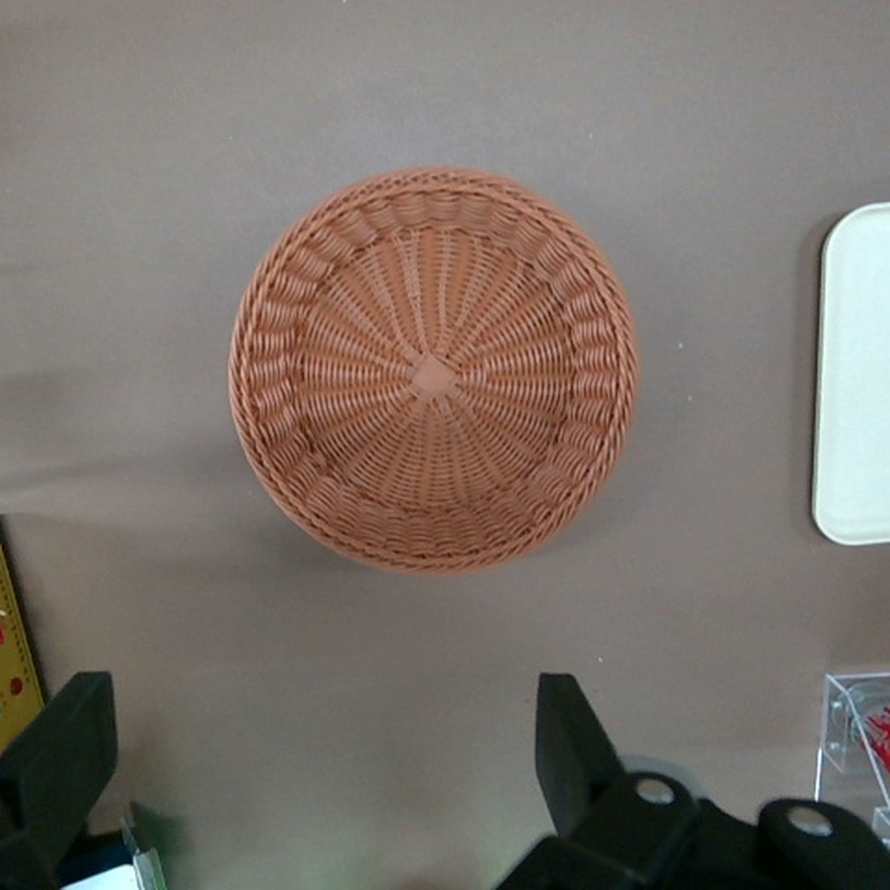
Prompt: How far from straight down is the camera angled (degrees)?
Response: 13

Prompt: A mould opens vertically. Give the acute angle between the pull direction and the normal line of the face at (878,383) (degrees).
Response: 0

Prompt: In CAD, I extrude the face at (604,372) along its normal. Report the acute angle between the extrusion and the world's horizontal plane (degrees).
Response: 33

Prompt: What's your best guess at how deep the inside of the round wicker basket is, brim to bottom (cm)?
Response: 4.4

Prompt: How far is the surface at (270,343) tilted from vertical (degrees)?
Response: 36

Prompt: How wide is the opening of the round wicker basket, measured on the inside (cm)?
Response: 27.4

